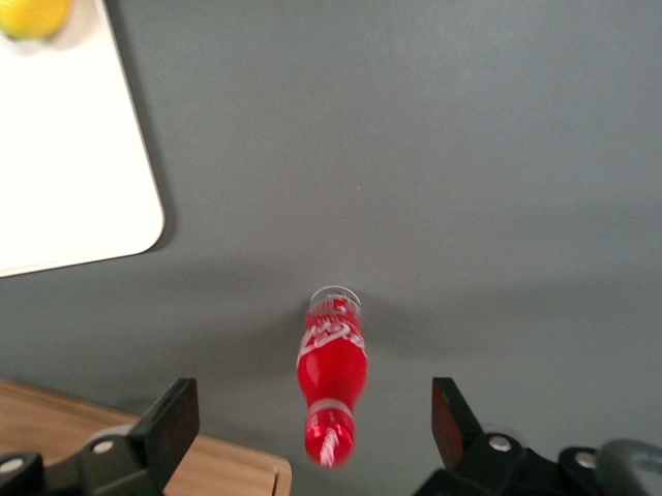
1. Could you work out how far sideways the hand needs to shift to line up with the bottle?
0.007 meters right.
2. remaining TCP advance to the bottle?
Around 0.096 meters.
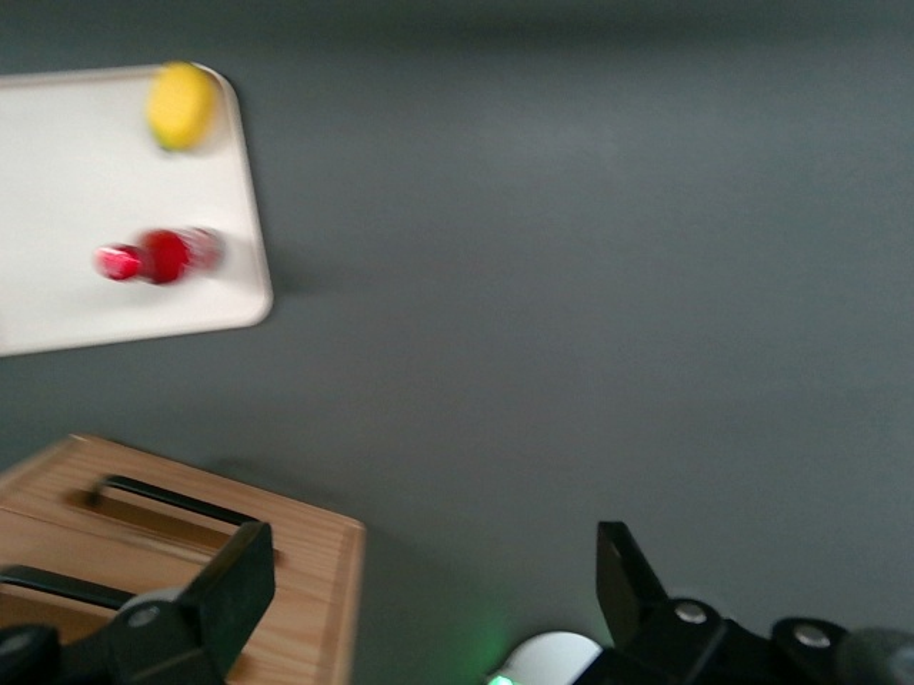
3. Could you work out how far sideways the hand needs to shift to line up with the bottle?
0.242 meters left.
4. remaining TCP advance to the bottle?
Around 0.314 meters.
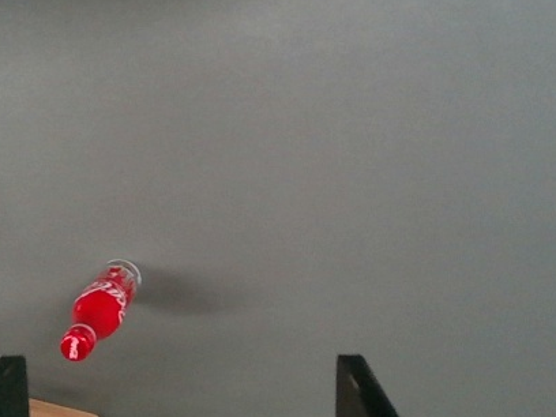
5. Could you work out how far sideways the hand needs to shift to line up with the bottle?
0.097 meters left.
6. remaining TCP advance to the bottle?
Around 0.345 meters.
